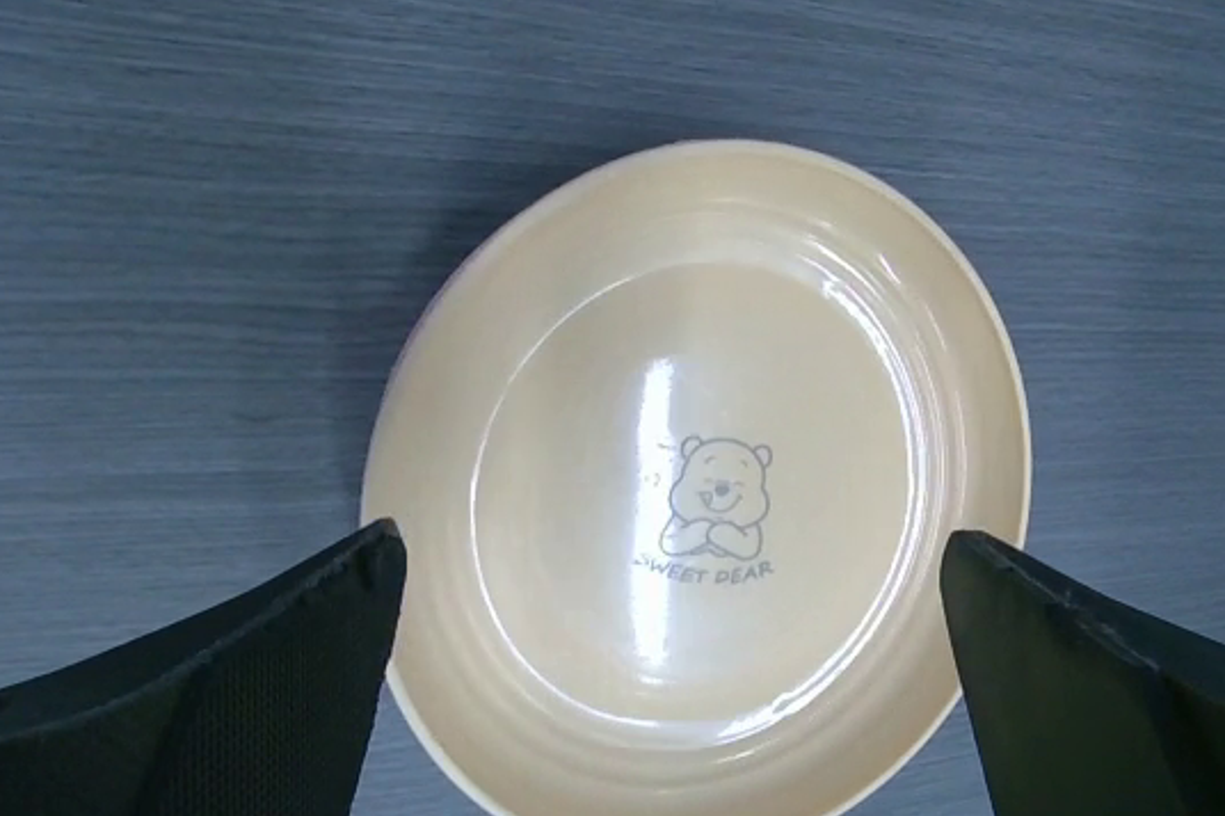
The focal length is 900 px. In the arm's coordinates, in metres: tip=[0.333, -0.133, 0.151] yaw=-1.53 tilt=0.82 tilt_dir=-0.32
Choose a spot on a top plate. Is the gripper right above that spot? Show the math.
Top plate: pixel (691, 428)
Spot straight below the gripper: (542, 449)
Offset right in the picture: about 0.045 m
Offset up in the picture: about 0.003 m
Picture right, in the arm's axes = (cos(yaw), sin(yaw)) = (cos(-1.53), sin(-1.53)) = (0.041, -0.999)
Picture up, in the arm's axes = (-sin(yaw), cos(yaw)) = (0.999, 0.041)
Move = offset right * picture right + offset up * picture up = 0.045 * (0.041, -0.999) + 0.003 * (0.999, 0.041) = (0.005, -0.045) m
Goal = tip + move = (0.333, -0.133) + (0.005, -0.045) = (0.338, -0.178) m
Length of the move = sqrt(0.005^2 + (-0.045)^2) = 0.045 m
Lined up (within 0.02 m)? 0.045 >= 0.02, so no
